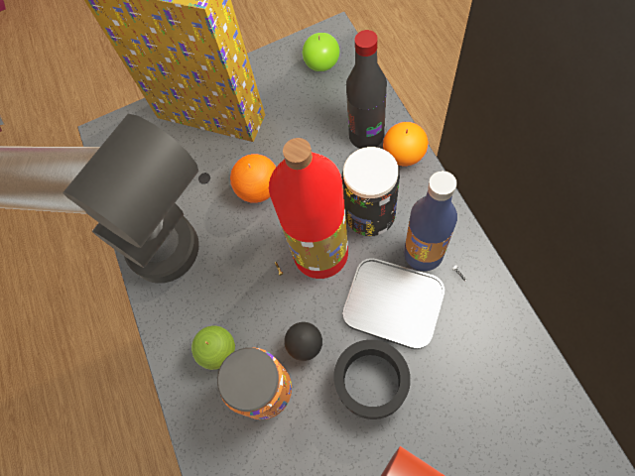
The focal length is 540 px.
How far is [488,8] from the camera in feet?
3.762

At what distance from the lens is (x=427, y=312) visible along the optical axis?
804 millimetres

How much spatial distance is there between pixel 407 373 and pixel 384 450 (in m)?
0.113

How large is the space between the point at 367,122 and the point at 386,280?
246mm

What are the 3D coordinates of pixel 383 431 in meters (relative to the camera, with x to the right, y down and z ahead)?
(0.091, 0.268, 0.750)

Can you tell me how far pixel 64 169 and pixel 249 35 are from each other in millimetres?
1867

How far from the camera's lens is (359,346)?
0.749 metres

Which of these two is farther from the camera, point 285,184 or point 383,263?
point 383,263

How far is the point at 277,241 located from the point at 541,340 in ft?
1.360

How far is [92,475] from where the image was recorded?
161.8cm

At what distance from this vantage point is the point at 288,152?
0.570 metres

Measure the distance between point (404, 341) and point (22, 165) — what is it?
54.8 centimetres

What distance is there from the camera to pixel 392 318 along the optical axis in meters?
0.805

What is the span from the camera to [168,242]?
812 millimetres

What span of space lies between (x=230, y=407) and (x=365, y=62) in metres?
0.493

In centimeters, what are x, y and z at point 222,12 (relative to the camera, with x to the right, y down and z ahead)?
(-12.6, -29.9, 70.7)

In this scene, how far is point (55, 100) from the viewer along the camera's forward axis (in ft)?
7.168

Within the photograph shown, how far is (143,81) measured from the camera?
877 millimetres

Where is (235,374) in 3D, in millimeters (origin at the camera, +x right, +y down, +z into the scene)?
(-105, 175, 684)
